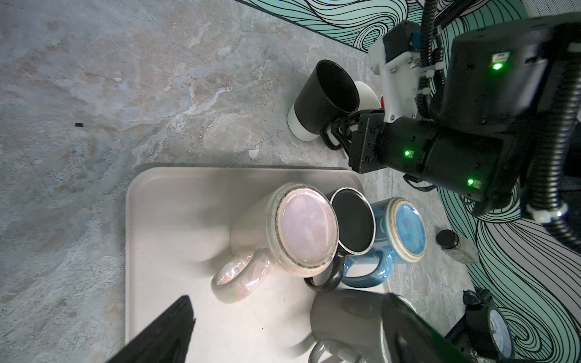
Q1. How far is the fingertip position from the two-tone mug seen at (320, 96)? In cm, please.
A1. roughly 27.7cm

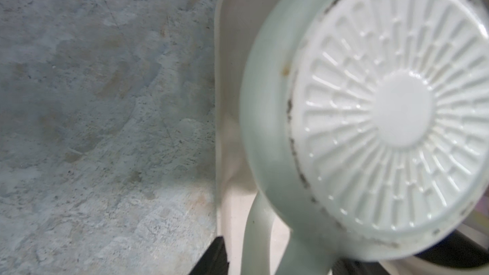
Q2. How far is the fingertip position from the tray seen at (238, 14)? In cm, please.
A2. roughly 12.1cm

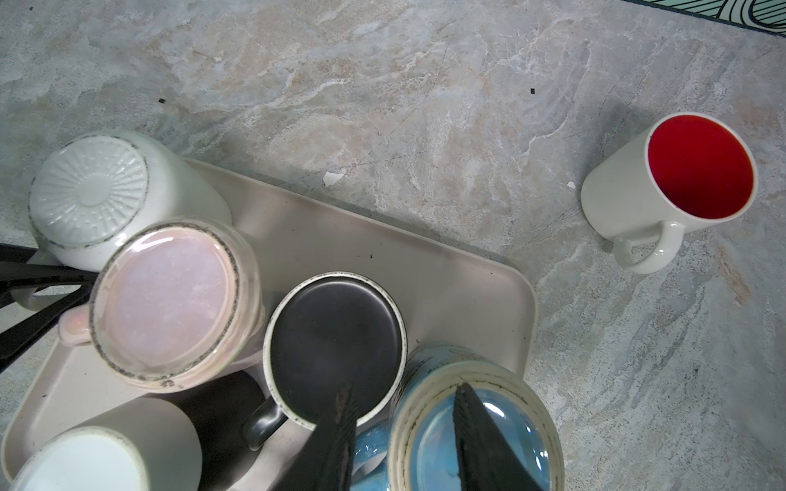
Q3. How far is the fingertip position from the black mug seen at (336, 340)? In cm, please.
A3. roughly 7.4cm

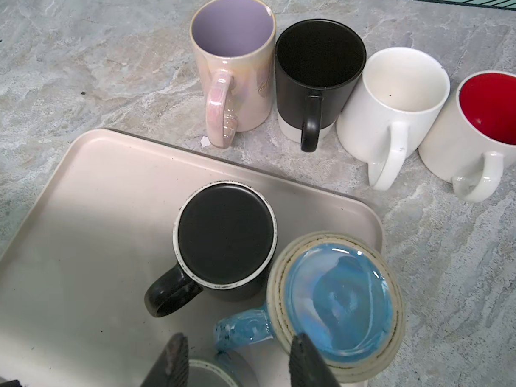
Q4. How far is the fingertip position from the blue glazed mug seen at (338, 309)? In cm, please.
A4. roughly 10.4cm

